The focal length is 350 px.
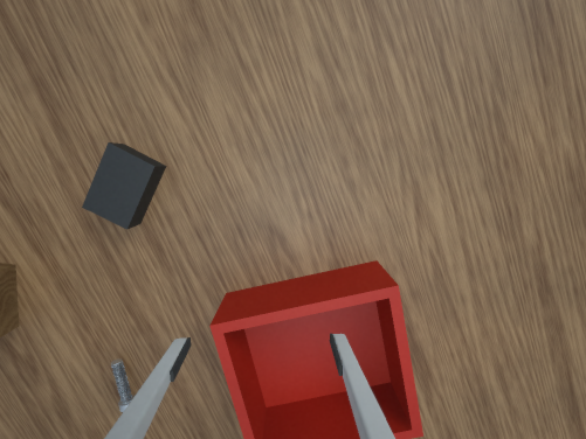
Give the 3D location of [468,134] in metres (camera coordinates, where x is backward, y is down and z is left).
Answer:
(-0.234, -0.055, -0.116)

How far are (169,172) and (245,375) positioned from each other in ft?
0.471

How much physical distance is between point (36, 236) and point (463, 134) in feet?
0.974

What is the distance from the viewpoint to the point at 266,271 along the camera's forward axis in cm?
24.8

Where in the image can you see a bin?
(301, 367)

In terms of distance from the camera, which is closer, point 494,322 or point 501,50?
point 501,50

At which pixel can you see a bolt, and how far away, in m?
(122, 384), 0.252 m

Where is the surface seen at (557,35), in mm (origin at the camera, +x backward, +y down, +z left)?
(-224, -114, -165)

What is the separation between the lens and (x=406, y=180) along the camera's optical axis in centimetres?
23.8

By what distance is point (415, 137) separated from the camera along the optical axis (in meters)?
0.234

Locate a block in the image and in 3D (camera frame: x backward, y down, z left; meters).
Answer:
(123, 186), at (-0.218, -0.020, 0.104)

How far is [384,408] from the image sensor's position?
234 millimetres

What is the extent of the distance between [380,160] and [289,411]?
0.193m

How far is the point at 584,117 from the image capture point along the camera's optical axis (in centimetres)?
23.2

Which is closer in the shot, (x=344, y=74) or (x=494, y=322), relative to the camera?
(x=344, y=74)

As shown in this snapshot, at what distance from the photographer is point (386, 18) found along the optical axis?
22.3 cm

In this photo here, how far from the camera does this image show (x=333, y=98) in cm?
23.0

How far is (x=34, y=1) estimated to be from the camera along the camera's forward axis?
8.70 inches

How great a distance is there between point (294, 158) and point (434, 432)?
242 millimetres
